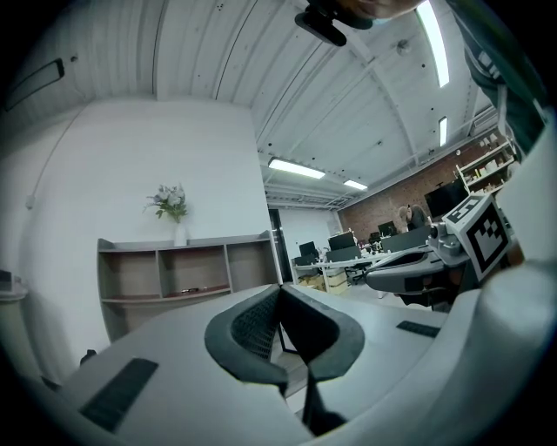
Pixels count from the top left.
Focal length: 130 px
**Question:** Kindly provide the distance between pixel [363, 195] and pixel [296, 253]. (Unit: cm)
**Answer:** 481.7 cm

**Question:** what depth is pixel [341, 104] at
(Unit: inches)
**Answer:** 82.8 in

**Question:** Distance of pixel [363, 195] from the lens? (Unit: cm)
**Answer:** 646.1 cm

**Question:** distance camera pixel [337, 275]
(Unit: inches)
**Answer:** 165.5 in

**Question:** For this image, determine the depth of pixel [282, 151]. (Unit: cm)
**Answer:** 328.1 cm

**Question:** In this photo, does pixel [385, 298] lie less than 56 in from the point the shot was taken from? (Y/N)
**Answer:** N

